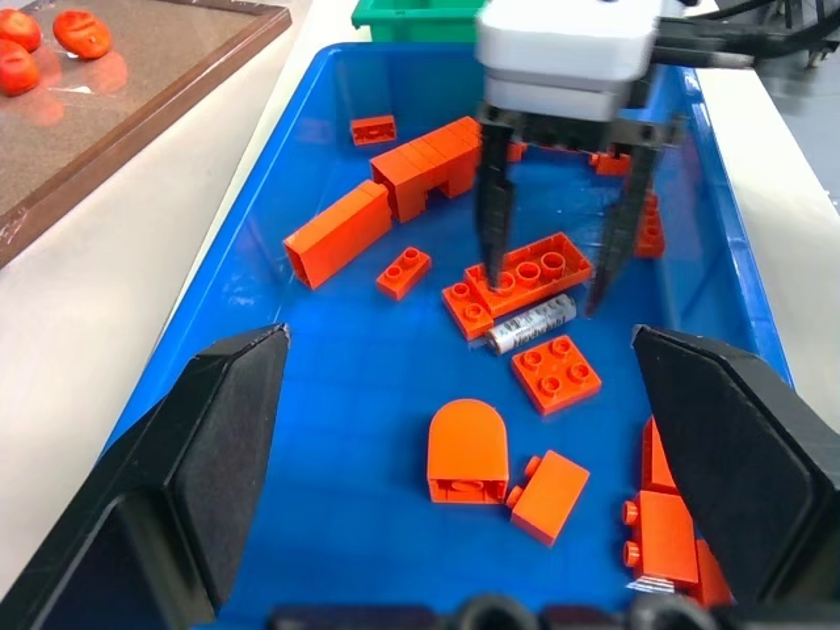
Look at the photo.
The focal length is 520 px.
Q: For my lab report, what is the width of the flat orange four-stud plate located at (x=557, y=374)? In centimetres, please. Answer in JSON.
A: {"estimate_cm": 2.8}
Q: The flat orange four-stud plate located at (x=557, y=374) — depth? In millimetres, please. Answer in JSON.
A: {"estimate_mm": 223}
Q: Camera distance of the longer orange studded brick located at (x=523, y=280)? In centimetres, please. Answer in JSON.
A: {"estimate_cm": 24.8}
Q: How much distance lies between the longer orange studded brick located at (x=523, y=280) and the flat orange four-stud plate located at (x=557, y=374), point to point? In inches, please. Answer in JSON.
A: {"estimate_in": 2.0}
